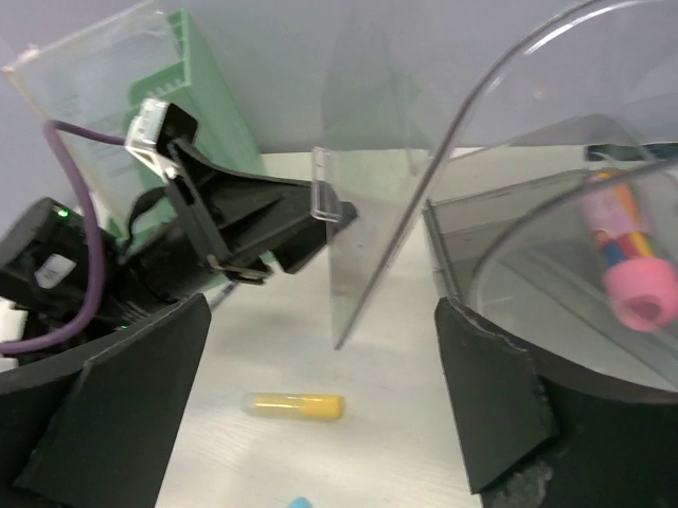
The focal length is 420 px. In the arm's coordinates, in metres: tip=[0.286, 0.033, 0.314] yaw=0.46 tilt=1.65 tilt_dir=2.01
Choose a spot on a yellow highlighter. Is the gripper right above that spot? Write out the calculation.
Yellow highlighter: at (302, 406)
Spot straight below the gripper: below the image
Offset right in the image ≈ -0.112 m
Offset up in the image ≈ 0.099 m
Image right, in the arm's axes = (cos(yaw), sin(yaw)) = (cos(0.46), sin(0.46)) = (0.896, 0.444)
Image up, in the arm's axes = (-sin(yaw), cos(yaw)) = (-0.444, 0.896)
Move = offset right × image right + offset up × image up = -0.112 × (0.896, 0.444) + 0.099 × (-0.444, 0.896) = (-0.144, 0.039) m
New position = tip + move = (0.286, 0.033) + (-0.144, 0.039) = (0.142, 0.072) m
Distance to move = √((-0.144)² + 0.039²) = 0.149 m
Lined up (within 0.02 m)? 0.149 ≥ 0.02, so no
